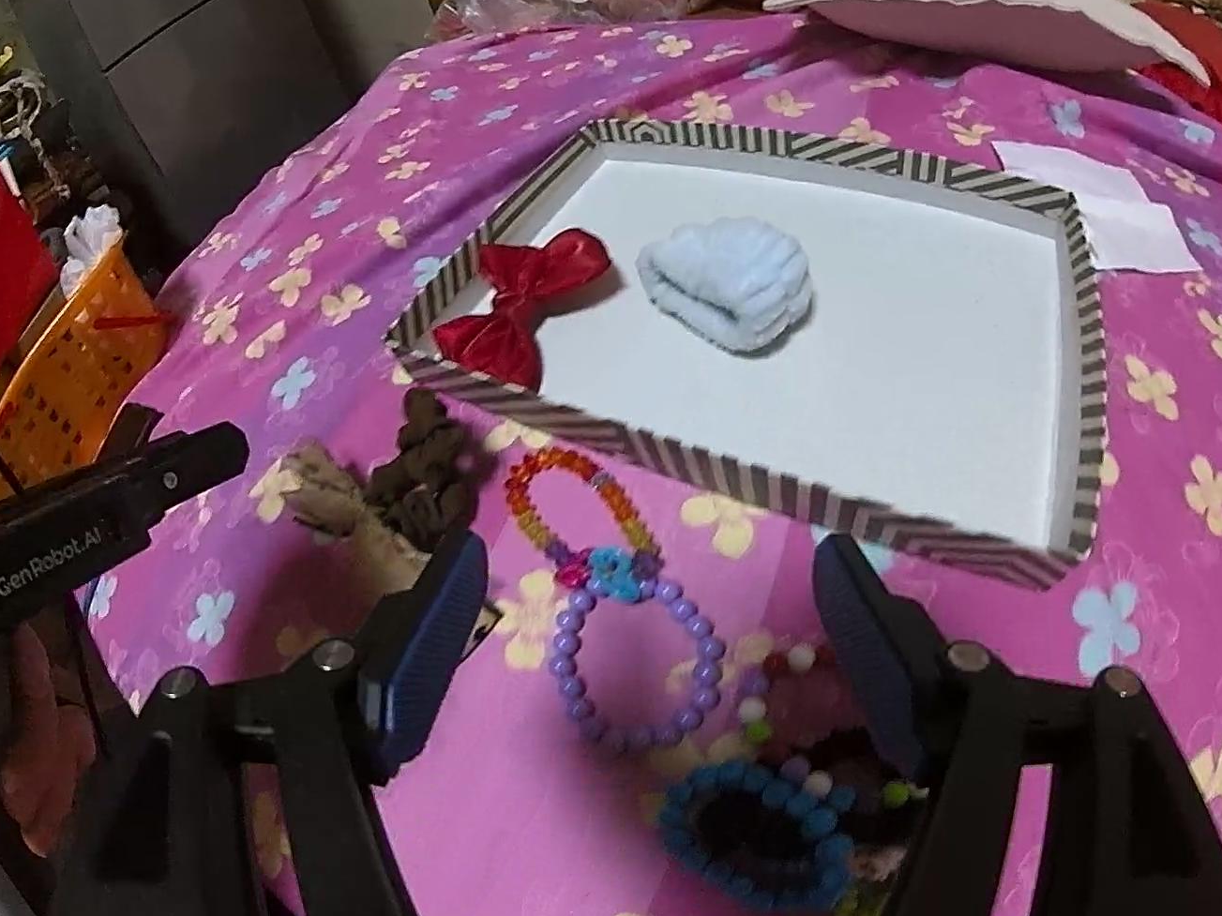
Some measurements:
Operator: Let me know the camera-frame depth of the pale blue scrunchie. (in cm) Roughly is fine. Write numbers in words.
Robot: Twenty-five centimetres.
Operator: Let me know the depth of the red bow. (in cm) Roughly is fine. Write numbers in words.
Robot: Twenty-eight centimetres.
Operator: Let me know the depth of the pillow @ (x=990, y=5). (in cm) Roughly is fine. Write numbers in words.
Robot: Thirty-three centimetres.
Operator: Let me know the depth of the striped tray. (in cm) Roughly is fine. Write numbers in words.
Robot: Thirty-two centimetres.
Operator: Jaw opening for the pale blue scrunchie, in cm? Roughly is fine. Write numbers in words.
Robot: Eight centimetres.
